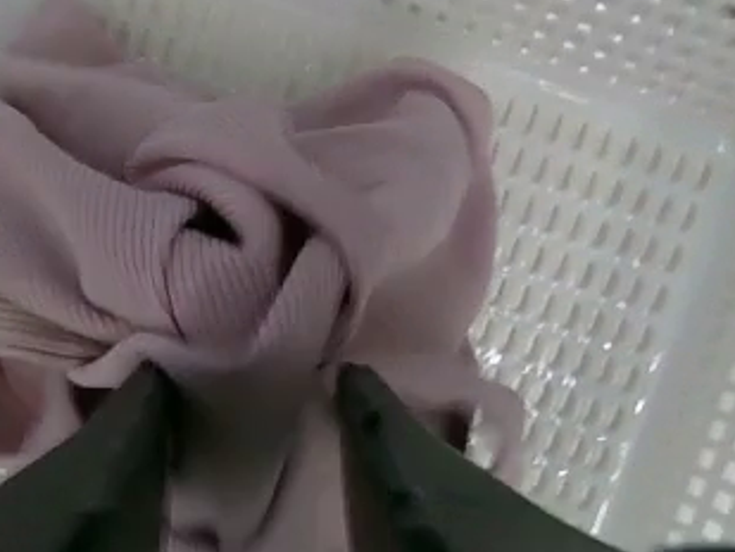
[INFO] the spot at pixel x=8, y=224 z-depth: 0.15 meters
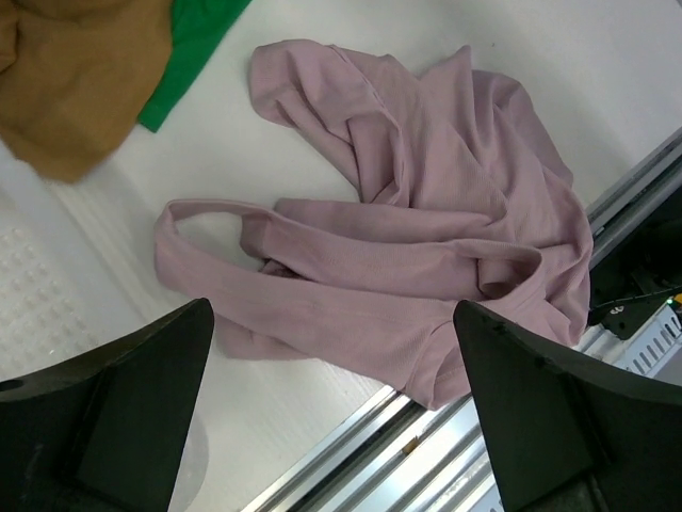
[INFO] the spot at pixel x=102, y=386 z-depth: 0.08 meters
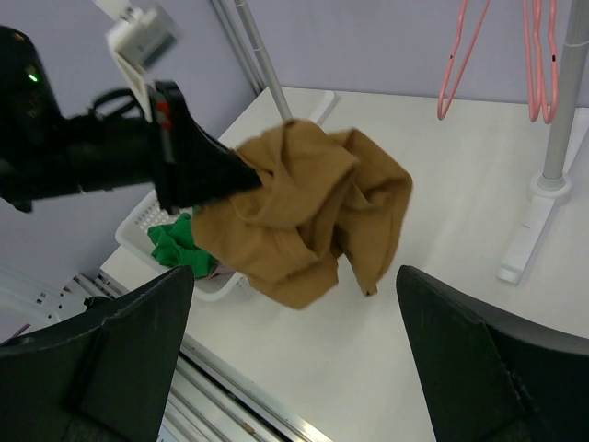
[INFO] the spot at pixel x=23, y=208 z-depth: 0.28 meters
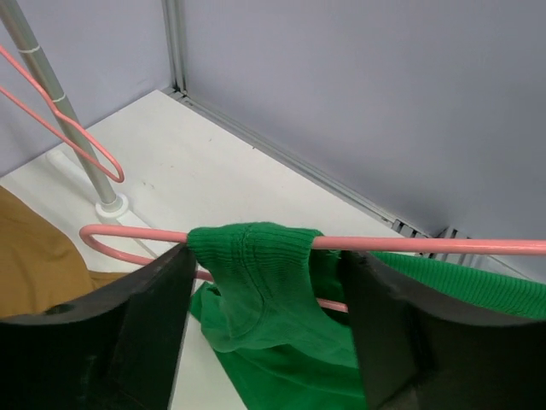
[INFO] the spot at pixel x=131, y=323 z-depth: 0.08 meters
